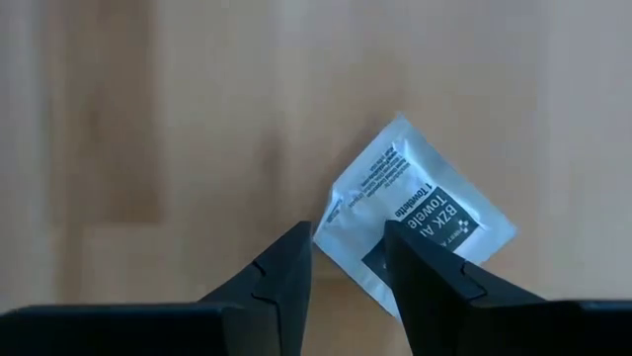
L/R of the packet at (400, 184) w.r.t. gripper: right
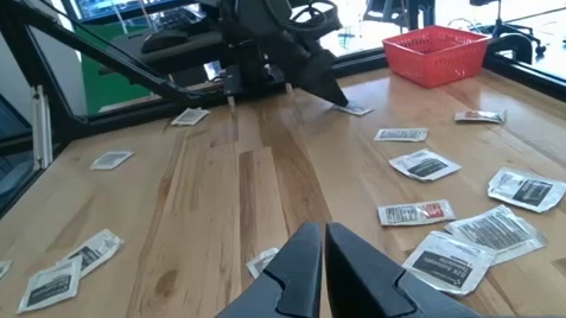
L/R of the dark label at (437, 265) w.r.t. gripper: right
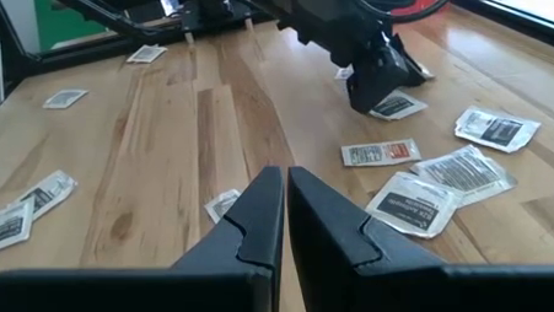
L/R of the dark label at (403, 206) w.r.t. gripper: right
